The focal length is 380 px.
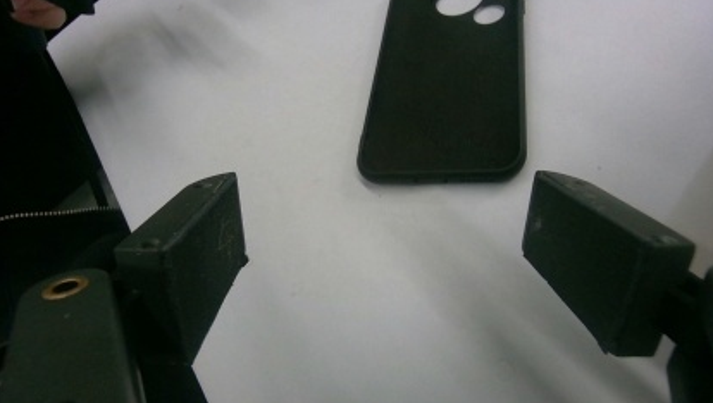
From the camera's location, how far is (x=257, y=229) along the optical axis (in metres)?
0.200

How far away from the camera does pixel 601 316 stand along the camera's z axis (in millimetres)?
77

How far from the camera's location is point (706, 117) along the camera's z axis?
0.480ft

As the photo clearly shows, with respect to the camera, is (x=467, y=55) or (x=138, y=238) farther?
(x=467, y=55)

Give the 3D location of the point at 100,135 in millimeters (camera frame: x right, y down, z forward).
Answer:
(-208, -54, 303)

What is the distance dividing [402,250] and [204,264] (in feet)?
0.335

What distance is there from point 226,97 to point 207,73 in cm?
4.3

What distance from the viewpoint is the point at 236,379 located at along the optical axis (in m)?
0.163

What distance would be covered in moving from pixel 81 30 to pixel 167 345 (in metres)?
0.502

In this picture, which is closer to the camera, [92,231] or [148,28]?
[92,231]

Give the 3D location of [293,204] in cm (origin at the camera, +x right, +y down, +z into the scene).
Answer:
(-3.3, 0.1, 19.9)

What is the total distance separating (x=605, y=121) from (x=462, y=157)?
0.062 m

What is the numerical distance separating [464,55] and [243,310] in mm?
176

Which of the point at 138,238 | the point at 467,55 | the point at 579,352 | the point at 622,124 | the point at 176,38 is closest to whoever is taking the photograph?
the point at 138,238

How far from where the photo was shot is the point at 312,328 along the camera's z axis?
0.163 metres

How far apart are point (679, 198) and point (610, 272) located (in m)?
0.093

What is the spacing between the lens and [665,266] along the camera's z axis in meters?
0.067

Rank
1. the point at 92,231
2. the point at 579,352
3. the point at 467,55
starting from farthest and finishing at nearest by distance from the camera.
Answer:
the point at 92,231, the point at 467,55, the point at 579,352

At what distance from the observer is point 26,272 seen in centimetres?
23.3

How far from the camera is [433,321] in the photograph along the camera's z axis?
0.480 feet

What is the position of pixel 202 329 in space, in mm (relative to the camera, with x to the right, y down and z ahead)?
(-31, 26, 76)

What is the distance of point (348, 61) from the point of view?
240mm

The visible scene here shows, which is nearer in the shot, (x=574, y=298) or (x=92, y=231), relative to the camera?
(x=574, y=298)
